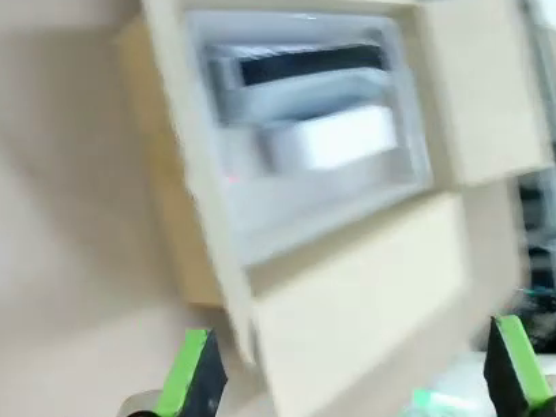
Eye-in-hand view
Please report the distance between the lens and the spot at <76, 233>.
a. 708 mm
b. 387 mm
b
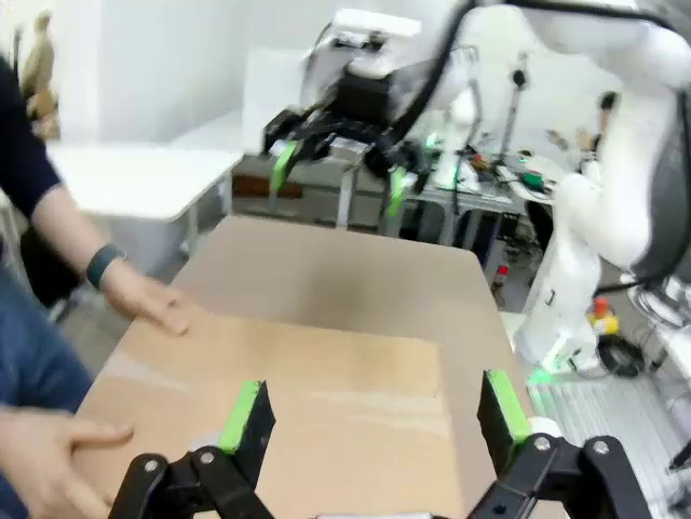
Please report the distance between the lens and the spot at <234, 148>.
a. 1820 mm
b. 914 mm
a
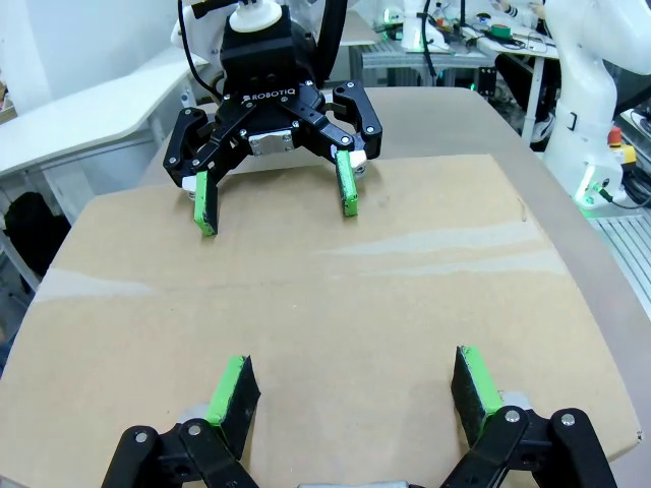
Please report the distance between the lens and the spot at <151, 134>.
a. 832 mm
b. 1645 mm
a
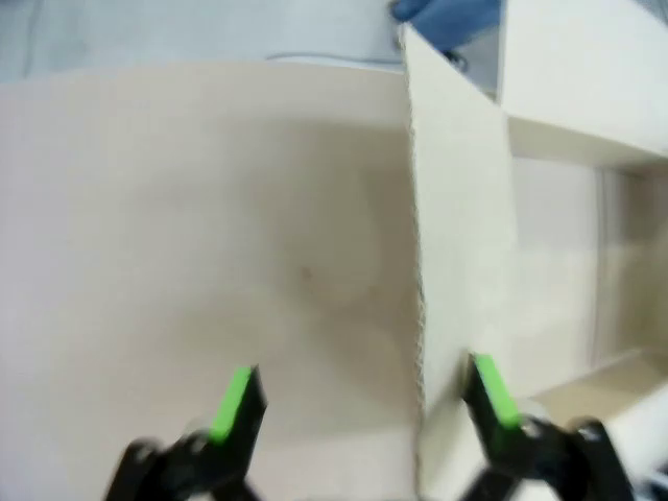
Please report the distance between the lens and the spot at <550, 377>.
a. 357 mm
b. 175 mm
a
